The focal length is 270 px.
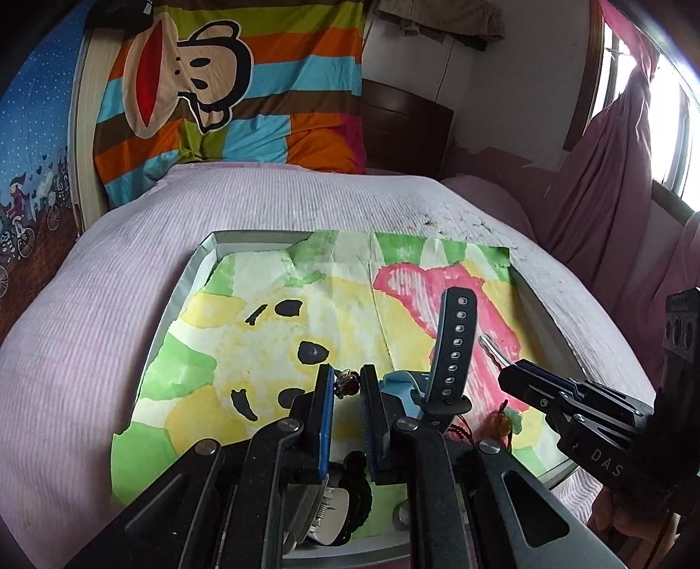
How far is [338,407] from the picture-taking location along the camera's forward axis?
166 millimetres

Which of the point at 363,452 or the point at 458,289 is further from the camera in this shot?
the point at 363,452

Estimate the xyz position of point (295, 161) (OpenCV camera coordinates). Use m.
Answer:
(-0.203, -0.587, 0.979)

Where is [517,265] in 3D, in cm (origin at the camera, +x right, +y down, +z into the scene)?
(26.0, -6.0, 34.5)

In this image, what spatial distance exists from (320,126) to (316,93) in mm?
197

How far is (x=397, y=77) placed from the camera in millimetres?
1124

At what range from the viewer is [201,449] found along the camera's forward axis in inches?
2.53

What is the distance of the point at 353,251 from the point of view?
0.26 metres

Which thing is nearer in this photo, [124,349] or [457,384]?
[457,384]

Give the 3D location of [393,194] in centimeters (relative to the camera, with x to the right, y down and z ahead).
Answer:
(7.7, -17.8, 40.6)

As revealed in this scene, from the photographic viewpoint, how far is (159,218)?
0.783 feet

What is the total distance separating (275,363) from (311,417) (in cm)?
10.2

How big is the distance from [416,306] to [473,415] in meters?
0.11

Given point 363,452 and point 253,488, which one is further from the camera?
point 363,452

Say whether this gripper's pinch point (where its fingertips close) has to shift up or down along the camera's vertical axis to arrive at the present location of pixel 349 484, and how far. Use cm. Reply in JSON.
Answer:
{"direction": "down", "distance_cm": 6.2}

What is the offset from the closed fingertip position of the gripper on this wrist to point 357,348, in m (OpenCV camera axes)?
(0.009, -0.002, 0.073)

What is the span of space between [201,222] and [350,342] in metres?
0.21

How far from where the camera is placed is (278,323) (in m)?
0.20

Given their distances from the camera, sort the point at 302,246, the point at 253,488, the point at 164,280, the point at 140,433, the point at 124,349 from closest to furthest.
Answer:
the point at 253,488
the point at 140,433
the point at 124,349
the point at 164,280
the point at 302,246

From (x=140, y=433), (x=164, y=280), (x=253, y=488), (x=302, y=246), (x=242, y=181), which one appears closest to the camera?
(x=253, y=488)

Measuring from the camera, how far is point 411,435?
7.3 centimetres

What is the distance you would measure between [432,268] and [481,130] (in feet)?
4.84

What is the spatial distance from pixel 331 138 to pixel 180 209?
1050 mm

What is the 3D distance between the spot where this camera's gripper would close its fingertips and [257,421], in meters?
0.07

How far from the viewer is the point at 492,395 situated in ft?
0.62

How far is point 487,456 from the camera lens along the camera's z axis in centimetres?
6.1

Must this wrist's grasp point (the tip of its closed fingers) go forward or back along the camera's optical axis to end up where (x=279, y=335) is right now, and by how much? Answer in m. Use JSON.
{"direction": "forward", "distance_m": 0.067}
